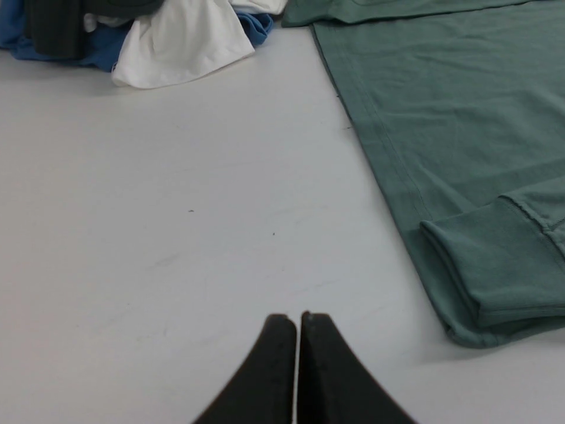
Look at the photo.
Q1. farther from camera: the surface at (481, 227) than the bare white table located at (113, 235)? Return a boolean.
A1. false

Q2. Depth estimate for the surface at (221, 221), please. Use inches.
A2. 13.9 inches

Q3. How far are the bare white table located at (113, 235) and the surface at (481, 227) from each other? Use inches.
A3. 9.3 inches

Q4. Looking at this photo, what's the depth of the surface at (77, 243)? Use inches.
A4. 14.2 inches

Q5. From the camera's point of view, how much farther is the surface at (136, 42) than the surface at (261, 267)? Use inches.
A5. 9.1 inches

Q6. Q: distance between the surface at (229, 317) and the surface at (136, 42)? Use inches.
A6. 14.4 inches

